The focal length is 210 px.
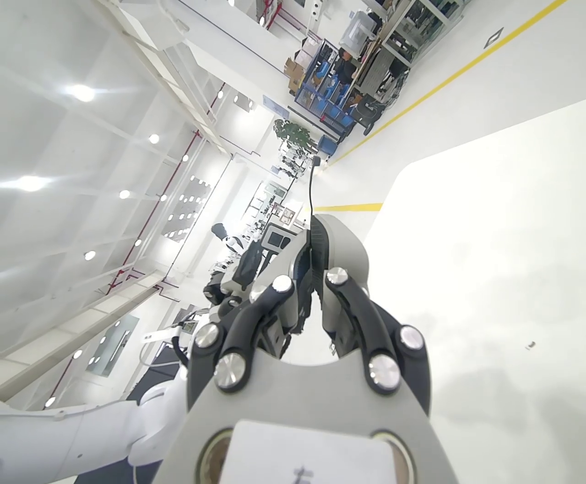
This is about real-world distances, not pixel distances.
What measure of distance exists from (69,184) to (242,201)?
4.104m

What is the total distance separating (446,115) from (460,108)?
5.37 inches

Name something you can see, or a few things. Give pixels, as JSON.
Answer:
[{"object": "zip tie", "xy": [310, 202]}]

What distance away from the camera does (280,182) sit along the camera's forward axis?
7449 mm

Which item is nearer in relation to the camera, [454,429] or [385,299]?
[454,429]

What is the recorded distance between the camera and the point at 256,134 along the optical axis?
722.4 cm

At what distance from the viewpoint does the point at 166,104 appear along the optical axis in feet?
18.438

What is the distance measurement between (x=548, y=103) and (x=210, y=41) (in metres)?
5.661

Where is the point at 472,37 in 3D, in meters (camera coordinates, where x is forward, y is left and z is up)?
(2.110, -1.675, 1.951)

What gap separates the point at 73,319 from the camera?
524.5cm

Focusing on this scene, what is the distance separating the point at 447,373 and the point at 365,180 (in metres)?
2.781

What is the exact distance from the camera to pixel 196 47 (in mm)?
4330

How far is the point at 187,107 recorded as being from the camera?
232.95 inches

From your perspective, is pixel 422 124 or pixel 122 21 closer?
pixel 422 124

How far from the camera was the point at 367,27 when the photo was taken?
340.6 cm

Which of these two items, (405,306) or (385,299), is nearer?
(405,306)

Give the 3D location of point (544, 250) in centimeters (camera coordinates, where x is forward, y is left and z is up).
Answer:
(27.6, -31.5, -3.3)

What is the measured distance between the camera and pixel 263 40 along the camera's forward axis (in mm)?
4406
